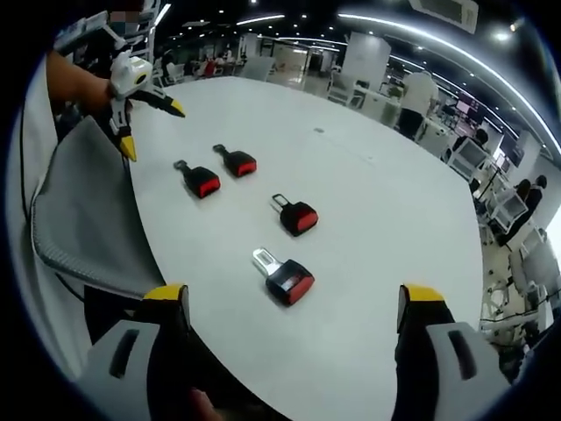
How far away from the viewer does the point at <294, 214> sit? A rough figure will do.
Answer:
30 centimeters
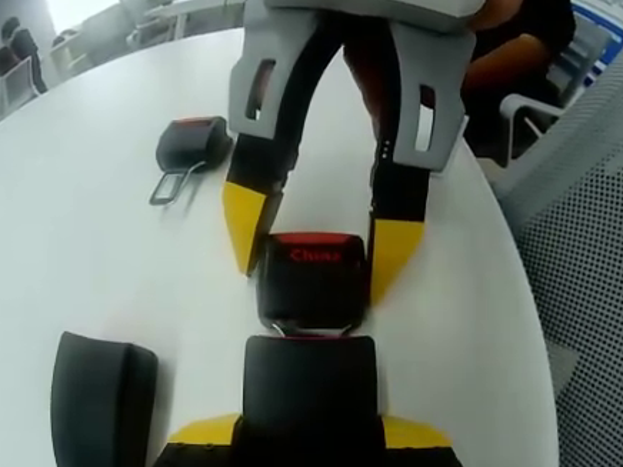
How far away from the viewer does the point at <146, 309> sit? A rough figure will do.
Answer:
14 centimeters
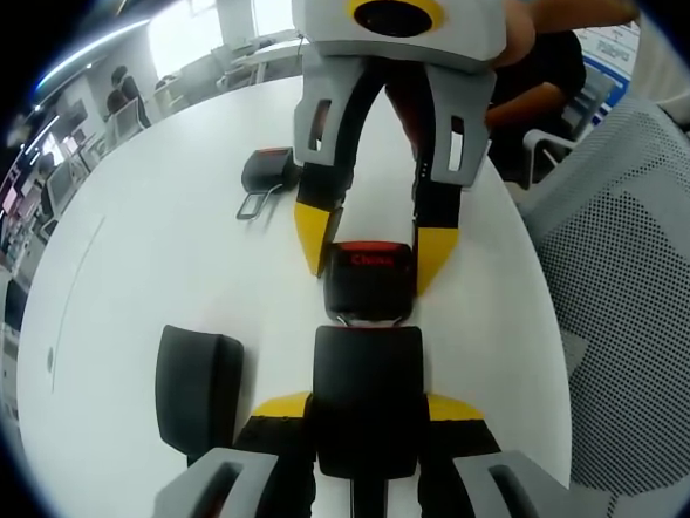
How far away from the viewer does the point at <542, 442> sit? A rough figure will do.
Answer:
8 centimeters
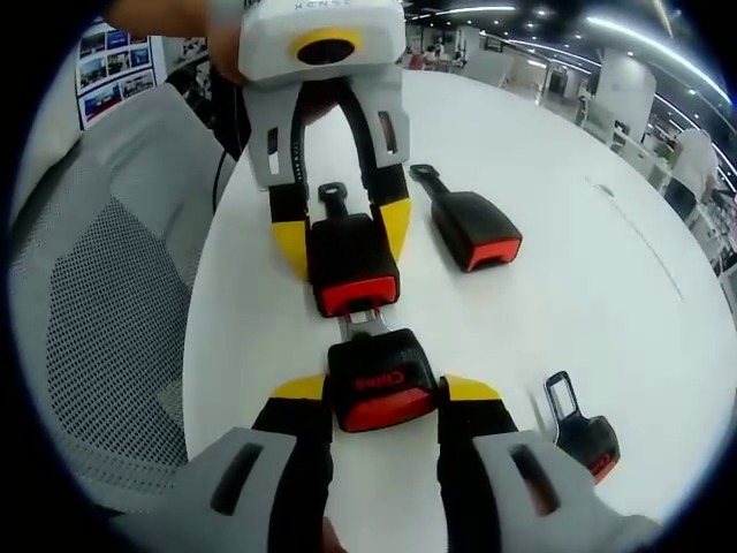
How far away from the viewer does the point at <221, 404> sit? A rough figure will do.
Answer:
11 centimeters
